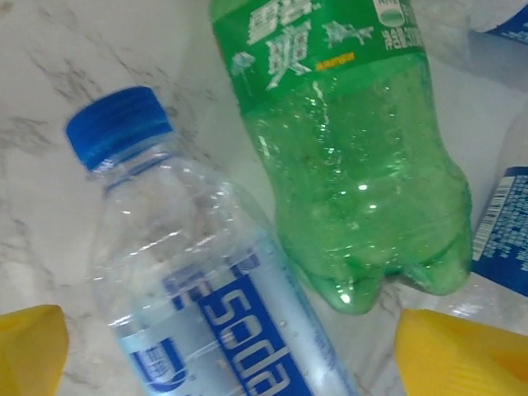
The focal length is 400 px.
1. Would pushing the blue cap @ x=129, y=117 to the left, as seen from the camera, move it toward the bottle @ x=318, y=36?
no
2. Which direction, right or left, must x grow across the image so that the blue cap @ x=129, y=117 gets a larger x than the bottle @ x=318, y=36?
left
